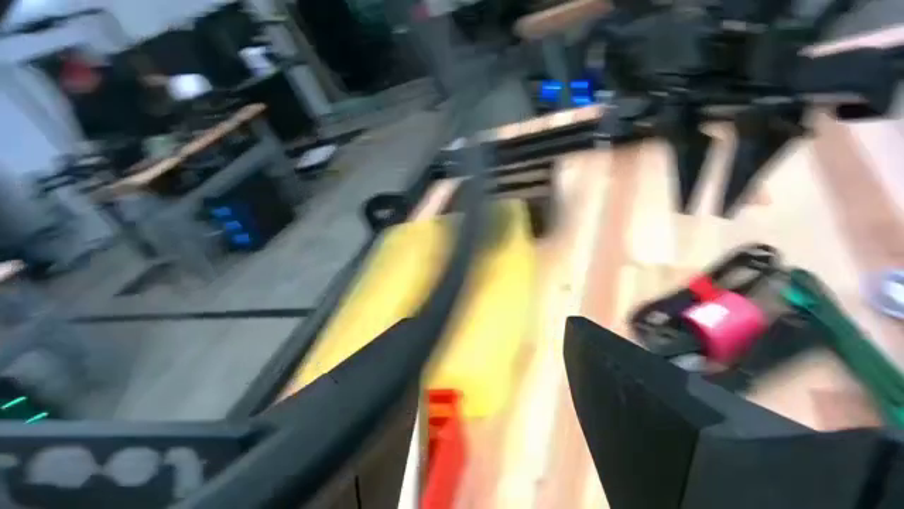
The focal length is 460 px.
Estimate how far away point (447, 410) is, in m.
0.343
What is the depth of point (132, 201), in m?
3.087
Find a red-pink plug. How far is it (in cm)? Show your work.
Location: (726, 318)
Edges: (701, 341), (756, 306)
Size in pixels = √((756 − 701)² + (341 − 306)²) = 65 px
True size ≈ 4.7 cm
Depth = focal length × true size ÷ size in pixels = 460 × 4.7 ÷ 65 = 33.3 cm
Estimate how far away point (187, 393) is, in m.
2.210
